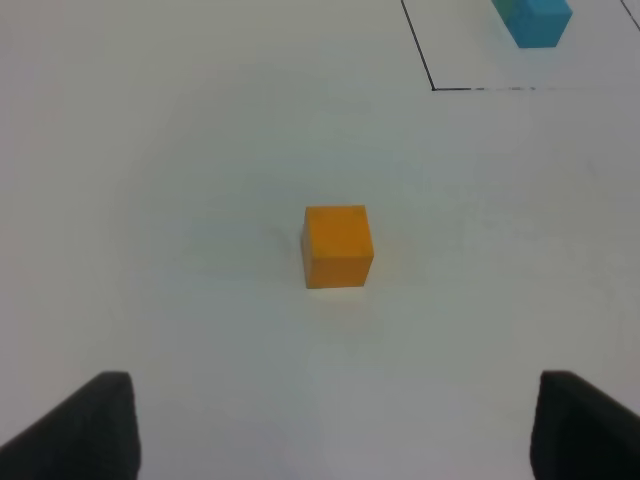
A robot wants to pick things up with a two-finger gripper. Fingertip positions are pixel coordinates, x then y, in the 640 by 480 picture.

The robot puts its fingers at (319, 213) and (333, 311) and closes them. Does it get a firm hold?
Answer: Yes

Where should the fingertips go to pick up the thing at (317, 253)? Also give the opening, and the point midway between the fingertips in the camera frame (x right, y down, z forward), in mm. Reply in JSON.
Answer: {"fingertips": [[286, 259], [379, 258]], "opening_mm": 60, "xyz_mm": [5, 10, 392]}

